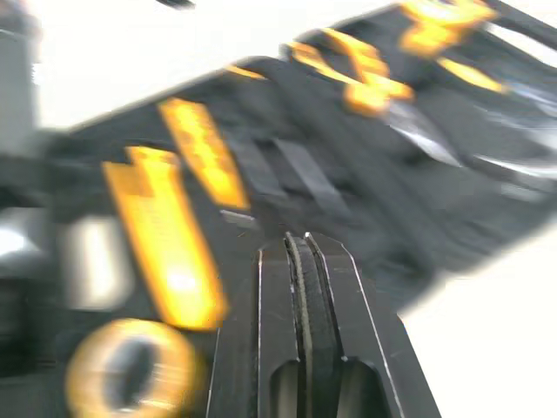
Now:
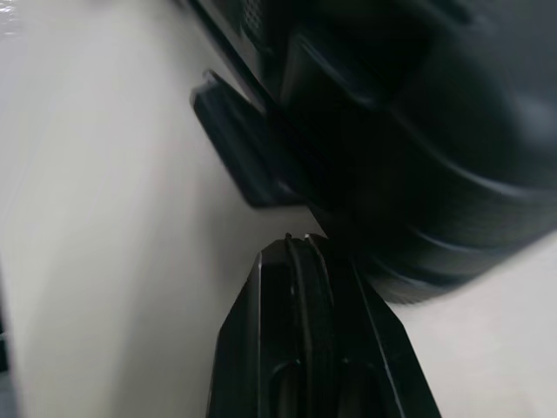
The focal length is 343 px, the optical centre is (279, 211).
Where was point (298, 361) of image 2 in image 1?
on the gripper
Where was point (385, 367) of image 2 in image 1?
on the gripper
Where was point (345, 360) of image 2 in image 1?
on the gripper
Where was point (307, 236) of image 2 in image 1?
on the gripper
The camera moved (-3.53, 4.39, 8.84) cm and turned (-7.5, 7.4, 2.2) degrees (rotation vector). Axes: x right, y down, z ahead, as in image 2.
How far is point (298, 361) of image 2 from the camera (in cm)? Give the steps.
Match in image 1: it moves with the camera, so can't triangulate
Depth ≈ 5.7 cm
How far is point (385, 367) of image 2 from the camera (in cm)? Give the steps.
Match in image 1: it moves with the camera, so can't triangulate
Depth ≈ 5.6 cm
